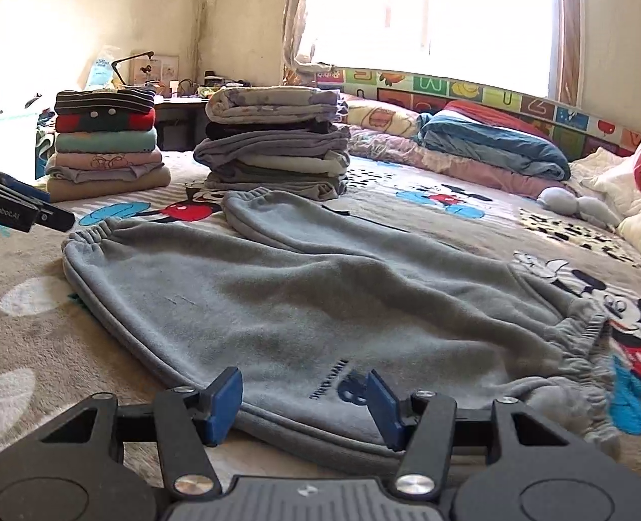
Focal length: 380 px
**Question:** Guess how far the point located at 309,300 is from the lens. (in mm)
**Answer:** Approx. 262 millimetres.

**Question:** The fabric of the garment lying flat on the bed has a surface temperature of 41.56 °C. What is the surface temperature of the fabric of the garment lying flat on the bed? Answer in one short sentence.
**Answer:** Its surface temperature is 41.56 °C.

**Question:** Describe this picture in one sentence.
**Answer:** A robot gripper is in front of a pair of grey sweatpants spread out on a bed, with stacks of folded clothes behind them and a bright window in the background.

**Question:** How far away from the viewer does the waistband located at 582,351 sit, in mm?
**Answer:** Approx. 217 millimetres.

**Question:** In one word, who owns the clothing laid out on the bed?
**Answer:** Unknown

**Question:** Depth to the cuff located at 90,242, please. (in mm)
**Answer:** Approx. 326 millimetres.

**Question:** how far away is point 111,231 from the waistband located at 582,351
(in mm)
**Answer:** Approx. 437 millimetres.

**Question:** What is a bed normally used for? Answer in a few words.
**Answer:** Sleeping and resting

